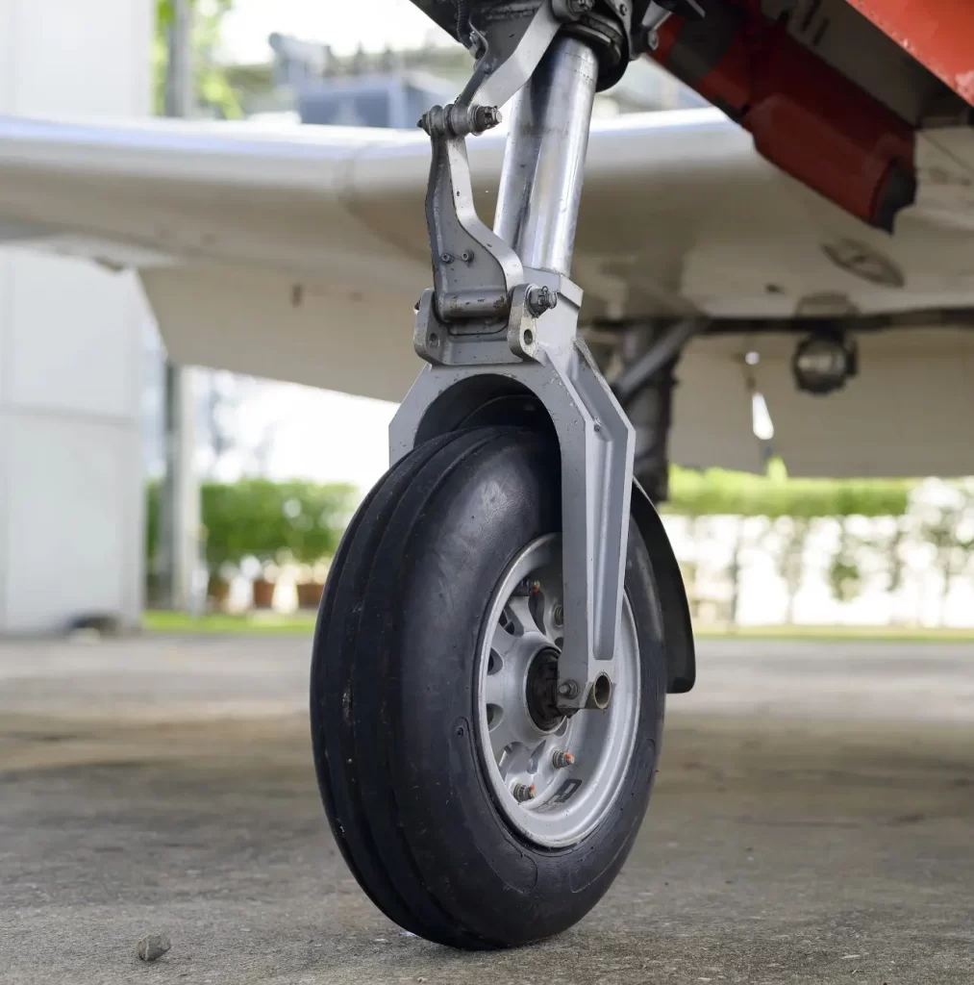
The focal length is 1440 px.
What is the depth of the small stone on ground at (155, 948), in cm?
174.5
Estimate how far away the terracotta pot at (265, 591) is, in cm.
1843.8
